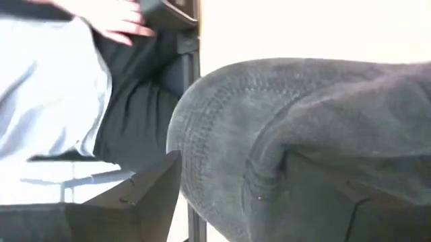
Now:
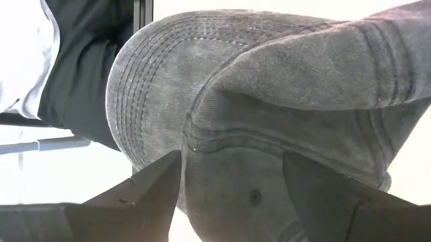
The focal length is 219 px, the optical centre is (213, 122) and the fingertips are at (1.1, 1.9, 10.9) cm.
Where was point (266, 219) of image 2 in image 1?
out of view
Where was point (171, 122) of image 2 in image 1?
[231, 167]
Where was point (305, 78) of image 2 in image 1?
[365, 130]
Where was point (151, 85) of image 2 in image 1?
[210, 134]
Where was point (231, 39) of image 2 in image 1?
[281, 89]
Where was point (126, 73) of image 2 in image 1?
[185, 123]
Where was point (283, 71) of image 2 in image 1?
[342, 125]
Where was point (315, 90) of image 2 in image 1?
[377, 140]
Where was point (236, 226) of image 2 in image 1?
out of view
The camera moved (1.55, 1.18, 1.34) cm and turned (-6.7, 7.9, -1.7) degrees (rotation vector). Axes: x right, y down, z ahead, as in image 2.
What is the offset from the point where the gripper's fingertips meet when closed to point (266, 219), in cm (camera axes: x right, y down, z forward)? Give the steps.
In image 1: out of view, so can't triangulate
Depth by eye ≈ 11.6 cm
Right of the camera = (x − centre x) × depth ÷ focal length = (266 − 213) × 11.6 ÷ 219 = 2.8 cm
Down from the camera = (y − centre y) × depth ÷ focal length = (219 − 122) × 11.6 ÷ 219 = 5.1 cm
From the fingertips = (right, down, depth) − fingertips = (2.8, 5.1, 11.6) − (1.1, 1.9, 10.9) = (1.7, 3.2, 0.7) cm
Would closing now pinch that exact spot? no
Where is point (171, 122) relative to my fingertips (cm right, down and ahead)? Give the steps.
In image 1: (231, 167)
Lens distortion: small
With the camera's turn undone = (231, 167) rotated by (6.7, -7.9, 1.7) degrees = (200, 141)
Parallax in x = 200 − 171 = 29 px
Pixels from centre = 200 − 213 = -13 px
Depth = (focal length × move right − pixels from centre × move ahead) ÷ parallax = (219 × 1.55 − (-13) × 1.34) ÷ 29 = (339.45 − (-17.42)) ÷ 29 = 356.87 ÷ 29 = 12.3 cm
Right of the camera = (x − centre x) × depth ÷ focal length = (171 − 213) × 12.3 ÷ 219 = -2.4 cm
Down from the camera = (y − centre y) × depth ÷ focal length = (122 − 122) × 12.3 ÷ 219 = 0.0 cm
From the fingertips = (right, down, depth) − fingertips = (-2.4, 0.0, 12.3) − (1.1, 1.9, 10.9) = (-3.5, -1.9, 1.4) cm
Would closing now pinch that exact spot? no
